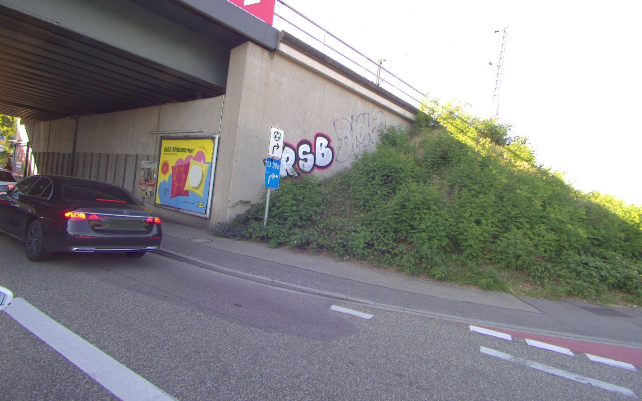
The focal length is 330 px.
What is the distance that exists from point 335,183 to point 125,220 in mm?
7961

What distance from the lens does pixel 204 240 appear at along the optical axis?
930cm

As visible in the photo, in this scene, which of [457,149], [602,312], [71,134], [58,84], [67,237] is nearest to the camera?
[67,237]

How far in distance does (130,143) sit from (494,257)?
15.5 meters

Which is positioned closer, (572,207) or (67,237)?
(67,237)

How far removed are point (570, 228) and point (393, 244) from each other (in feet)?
15.6

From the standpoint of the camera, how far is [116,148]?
53.0ft

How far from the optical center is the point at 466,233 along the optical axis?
28.6 ft

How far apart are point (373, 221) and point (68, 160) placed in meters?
20.2

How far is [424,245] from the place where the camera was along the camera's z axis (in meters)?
8.47

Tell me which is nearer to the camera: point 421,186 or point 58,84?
point 421,186

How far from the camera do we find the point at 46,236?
5.31 meters

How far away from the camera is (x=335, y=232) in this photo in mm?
9829

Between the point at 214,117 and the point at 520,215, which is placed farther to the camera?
the point at 214,117

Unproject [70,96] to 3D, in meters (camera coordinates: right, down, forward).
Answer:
(-12.45, -5.36, 16.30)

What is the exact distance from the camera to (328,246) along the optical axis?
892 cm

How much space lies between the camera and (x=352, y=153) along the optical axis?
48.1ft

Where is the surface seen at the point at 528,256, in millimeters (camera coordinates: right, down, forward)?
(5194, 1134, 8300)

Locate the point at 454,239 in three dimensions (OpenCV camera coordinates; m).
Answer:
(3.59, 0.79, 9.00)

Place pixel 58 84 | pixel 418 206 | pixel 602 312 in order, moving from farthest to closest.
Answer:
1. pixel 58 84
2. pixel 418 206
3. pixel 602 312

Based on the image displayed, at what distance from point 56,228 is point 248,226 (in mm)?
5629

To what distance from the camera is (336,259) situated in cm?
841

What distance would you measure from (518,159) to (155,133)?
1486cm
